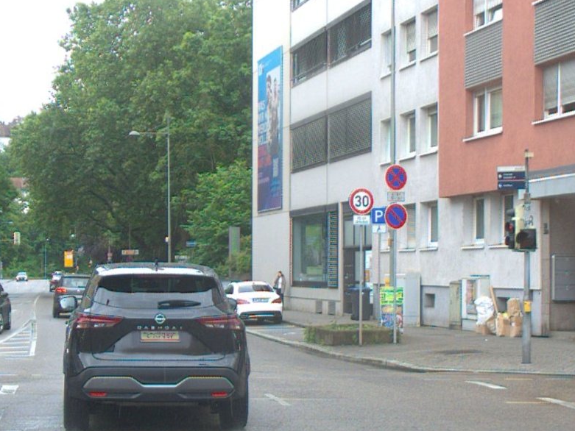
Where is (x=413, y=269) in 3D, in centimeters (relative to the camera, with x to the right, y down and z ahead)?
(390, 162, 3741)

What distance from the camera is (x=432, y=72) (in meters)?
36.2

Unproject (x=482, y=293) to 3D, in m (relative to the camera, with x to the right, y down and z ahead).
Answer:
(5.17, 1.99, 32.08)

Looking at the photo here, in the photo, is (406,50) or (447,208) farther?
(406,50)

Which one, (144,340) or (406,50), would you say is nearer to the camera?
(144,340)

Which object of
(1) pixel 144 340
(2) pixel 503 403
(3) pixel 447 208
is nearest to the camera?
(1) pixel 144 340

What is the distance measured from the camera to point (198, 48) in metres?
76.0

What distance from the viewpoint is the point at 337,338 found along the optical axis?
28.3 metres

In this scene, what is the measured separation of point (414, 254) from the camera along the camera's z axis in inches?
1469

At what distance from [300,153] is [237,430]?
39.2 meters

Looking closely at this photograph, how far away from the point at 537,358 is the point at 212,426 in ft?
44.1

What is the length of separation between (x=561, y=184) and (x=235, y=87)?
51061 mm

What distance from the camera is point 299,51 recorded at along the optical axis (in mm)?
50214

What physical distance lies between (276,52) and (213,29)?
2328 centimetres

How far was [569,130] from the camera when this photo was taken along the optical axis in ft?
91.0

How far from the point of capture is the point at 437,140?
122ft

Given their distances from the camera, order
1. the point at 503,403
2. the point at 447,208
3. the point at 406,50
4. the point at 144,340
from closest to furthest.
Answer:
1. the point at 144,340
2. the point at 503,403
3. the point at 447,208
4. the point at 406,50

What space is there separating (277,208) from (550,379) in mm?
35002

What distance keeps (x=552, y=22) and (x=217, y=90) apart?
47.4 meters

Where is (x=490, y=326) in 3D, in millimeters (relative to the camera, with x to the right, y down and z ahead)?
(5292, 2768, 31405)

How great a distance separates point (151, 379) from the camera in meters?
10.5

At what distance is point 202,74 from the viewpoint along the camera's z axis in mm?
76111
